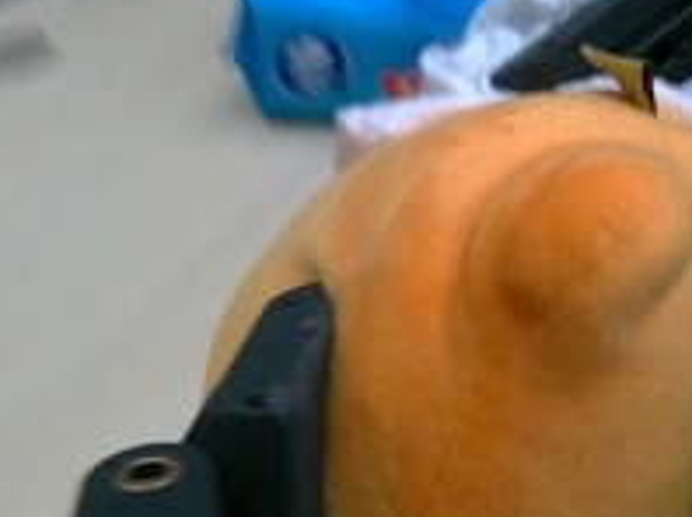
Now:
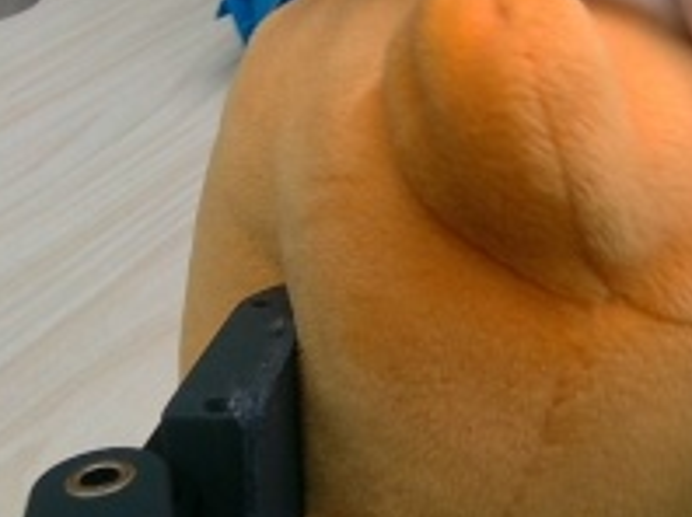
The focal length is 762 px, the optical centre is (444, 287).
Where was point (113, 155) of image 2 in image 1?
[127, 190]
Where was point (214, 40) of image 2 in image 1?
[218, 78]
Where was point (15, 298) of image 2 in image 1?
[44, 327]
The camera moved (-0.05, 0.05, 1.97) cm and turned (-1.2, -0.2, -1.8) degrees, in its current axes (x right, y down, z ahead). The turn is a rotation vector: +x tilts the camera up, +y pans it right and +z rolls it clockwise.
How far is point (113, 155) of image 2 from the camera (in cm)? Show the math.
In image 1: (127, 190)
Lens distortion: small
Without the rotation = (127, 190) rotated by (1.2, 0.2, 1.8) degrees = (133, 164)
Shift in x = 133 - 113 = 20 px
Pixels from centre = 133 - 444 = -311 px
Depth = (focal length * move right - pixels from centre * move ahead) / shift = (762 * (-0.05) - (-311) * 1.97) / 20 = (-38.1 - (-612.67)) / 20 = 574.57 / 20 = 28.7 cm
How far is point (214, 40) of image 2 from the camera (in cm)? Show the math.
In image 1: (218, 78)
Lens distortion: small
Without the rotation = (218, 78) rotated by (1.2, 0.2, 1.8) degrees = (226, 54)
Shift in y = 54 - 40 = 14 px
Pixels from centre = 54 - 287 = -233 px
Depth = (focal length * move down - pixels from centre * move ahead) / shift = (762 * 0.05 - (-233) * 1.97) / 14 = (38.1 - (-459.01)) / 14 = 497.11 / 14 = 35.5 cm
